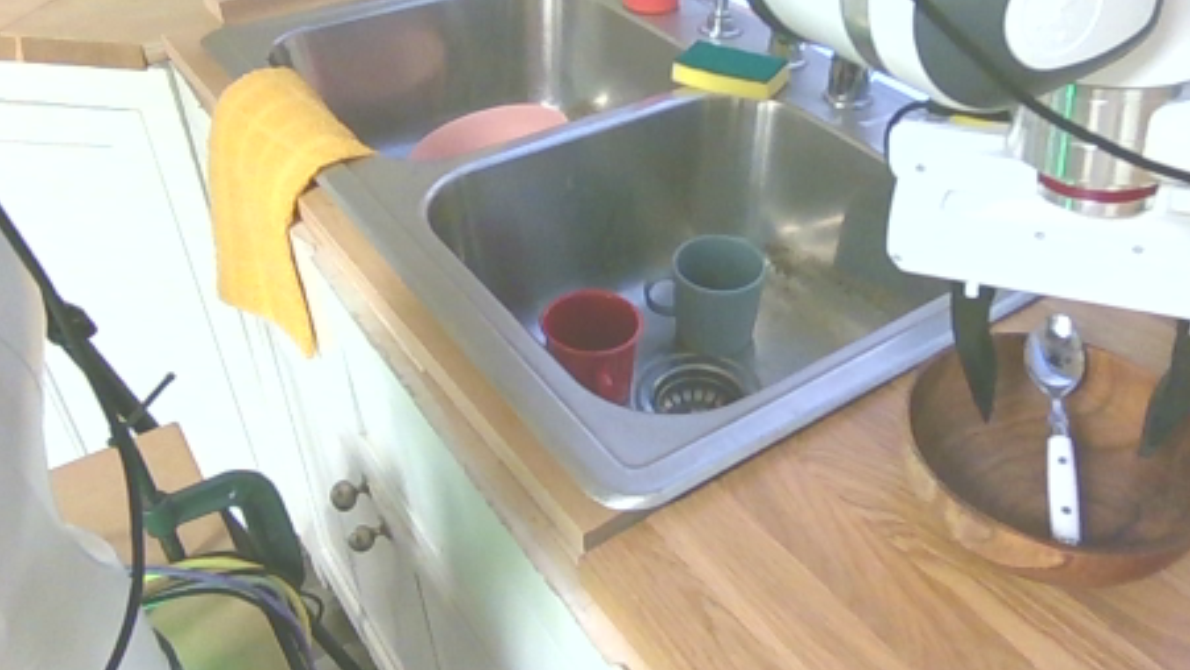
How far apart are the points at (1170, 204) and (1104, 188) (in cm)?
3.0
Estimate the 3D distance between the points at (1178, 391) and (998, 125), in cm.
16.2
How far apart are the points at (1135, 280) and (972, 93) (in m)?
0.171
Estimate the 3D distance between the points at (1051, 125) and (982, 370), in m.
0.166
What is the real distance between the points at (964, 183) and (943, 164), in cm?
1.4
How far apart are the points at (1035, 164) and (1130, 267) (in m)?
0.074
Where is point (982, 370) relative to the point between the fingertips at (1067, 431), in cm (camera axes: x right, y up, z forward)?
-4.9, 3.4, -0.6
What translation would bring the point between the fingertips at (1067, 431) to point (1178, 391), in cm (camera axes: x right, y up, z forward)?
3.2, 2.9, -5.6
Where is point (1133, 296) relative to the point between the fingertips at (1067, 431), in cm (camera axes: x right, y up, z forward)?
0.0, 7.7, -7.7
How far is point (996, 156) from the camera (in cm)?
50.0
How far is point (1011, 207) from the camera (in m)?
0.511
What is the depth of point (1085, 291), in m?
0.511
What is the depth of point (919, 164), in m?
0.521
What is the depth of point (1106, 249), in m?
0.495
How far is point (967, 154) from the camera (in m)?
0.506
